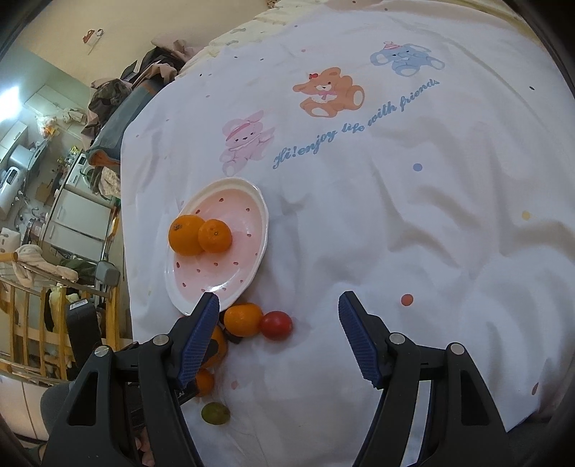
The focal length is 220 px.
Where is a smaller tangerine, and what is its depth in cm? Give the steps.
Pixel: (214, 235)
Opposite edges: (214, 219), (214, 252)
Size in pixels = 252 − 219 = 33 px
Actual size ≈ 4.4 cm
Depth = focal length × actual size / size in pixels = 220 × 4.4 / 33 = 29.3 cm
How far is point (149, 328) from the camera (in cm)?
29.8
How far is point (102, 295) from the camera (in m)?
1.134
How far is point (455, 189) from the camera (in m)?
0.158
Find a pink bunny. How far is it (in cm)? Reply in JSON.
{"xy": [246, 141], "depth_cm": 35.1}
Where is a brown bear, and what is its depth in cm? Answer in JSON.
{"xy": [332, 93], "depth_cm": 28.5}
